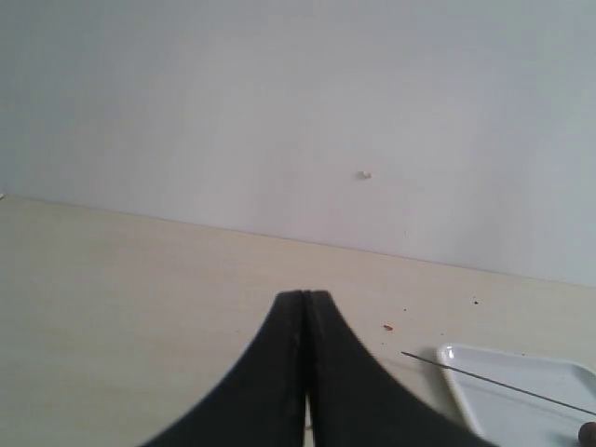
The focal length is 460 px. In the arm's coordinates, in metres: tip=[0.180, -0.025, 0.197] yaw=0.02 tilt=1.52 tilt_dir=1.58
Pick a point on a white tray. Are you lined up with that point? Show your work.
White tray: at (501, 414)
Spot straight below the gripper: below the picture
Offset right in the picture ≈ 0.252 m
Offset up in the picture ≈ 0.223 m
Picture right, in the arm's axes = (cos(yaw), sin(yaw)) = (cos(0.02), sin(0.02)) = (1.000, 0.020)
Picture up, in the arm's axes = (-sin(yaw), cos(yaw)) = (-0.020, 1.000)
Move = offset right * picture right + offset up * picture up = 0.252 * (1.000, 0.020) + 0.223 * (-0.020, 1.000) = (0.248, 0.228) m
New position = tip + move = (0.180, -0.025) + (0.248, 0.228) = (0.428, 0.203) m
Distance to move = sqrt(0.248^2 + 0.228^2) = 0.337 m
Lined up (within 0.02 m)? 0.337 >= 0.02, so no
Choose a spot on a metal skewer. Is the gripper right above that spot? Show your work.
Metal skewer: at (477, 376)
Spot straight below the gripper: below the picture
Offset right in the picture ≈ 0.249 m
Offset up in the picture ≈ 0.273 m
Picture right, in the arm's axes = (cos(yaw), sin(yaw)) = (cos(0.02), sin(0.02)) = (1.000, 0.020)
Picture up, in the arm's axes = (-sin(yaw), cos(yaw)) = (-0.020, 1.000)
Move = offset right * picture right + offset up * picture up = 0.249 * (1.000, 0.020) + 0.273 * (-0.020, 1.000) = (0.244, 0.278) m
New position = tip + move = (0.180, -0.025) + (0.244, 0.278) = (0.424, 0.253) m
Distance to move = sqrt(0.244^2 + 0.278^2) = 0.370 m
Lined up (within 0.02 m)? 0.370 >= 0.02, so no
